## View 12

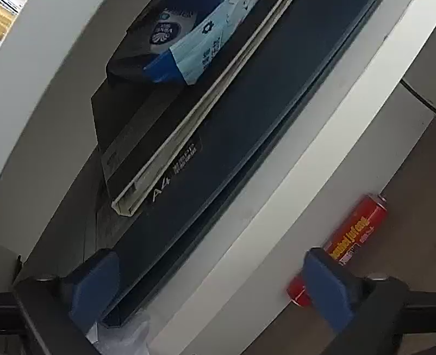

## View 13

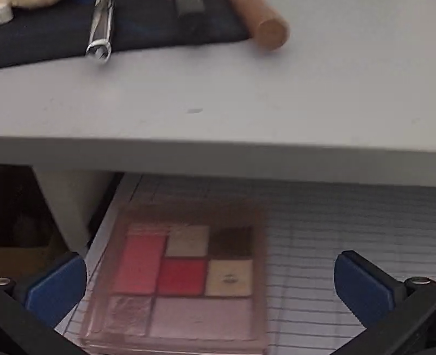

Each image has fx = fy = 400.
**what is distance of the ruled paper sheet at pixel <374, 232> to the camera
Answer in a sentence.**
From where the picture was taken, the ruled paper sheet at pixel <374, 232> is about 201 mm away.

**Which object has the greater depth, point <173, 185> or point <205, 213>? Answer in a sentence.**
Measured from the camera, the farther of point <173, 185> and point <205, 213> is point <173, 185>.

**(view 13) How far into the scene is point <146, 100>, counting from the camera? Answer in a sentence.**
By my estimate, point <146, 100> is 163 mm from the camera.

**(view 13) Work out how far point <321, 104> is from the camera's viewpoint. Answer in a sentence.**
The picture puts point <321, 104> at a depth of 149 mm.

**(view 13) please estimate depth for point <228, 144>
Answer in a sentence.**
Point <228, 144> appears at a camera distance of 136 mm.

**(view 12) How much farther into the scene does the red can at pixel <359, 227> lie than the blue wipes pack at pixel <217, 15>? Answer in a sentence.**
The depth gap between the blue wipes pack at pixel <217, 15> and the farther red can at pixel <359, 227> is 703 mm.

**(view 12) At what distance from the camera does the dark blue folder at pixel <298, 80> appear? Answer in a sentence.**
From where the picture was taken, the dark blue folder at pixel <298, 80> is about 151 mm away.

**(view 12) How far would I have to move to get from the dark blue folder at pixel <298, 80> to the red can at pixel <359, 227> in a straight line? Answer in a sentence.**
The distance separating the dark blue folder at pixel <298, 80> and the red can at pixel <359, 227> is roughly 799 mm.

